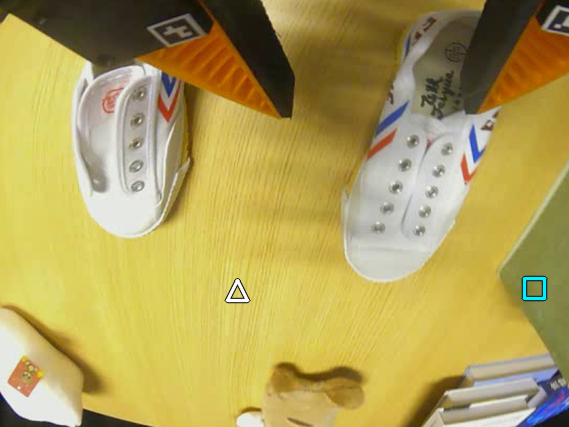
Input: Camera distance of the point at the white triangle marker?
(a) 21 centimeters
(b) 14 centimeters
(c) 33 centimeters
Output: c
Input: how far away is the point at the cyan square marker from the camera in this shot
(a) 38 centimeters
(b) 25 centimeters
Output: b
